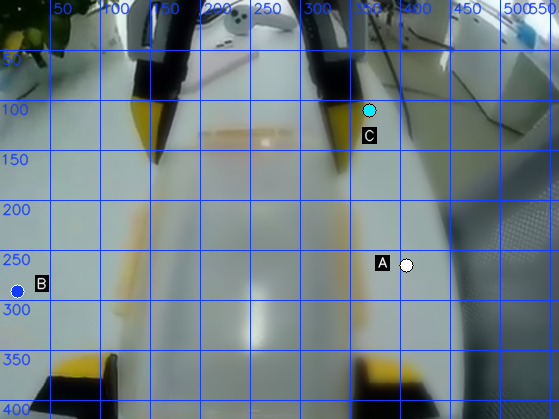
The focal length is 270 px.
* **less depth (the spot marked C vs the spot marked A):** The spot marked A.
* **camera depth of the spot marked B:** 6.4 inches.
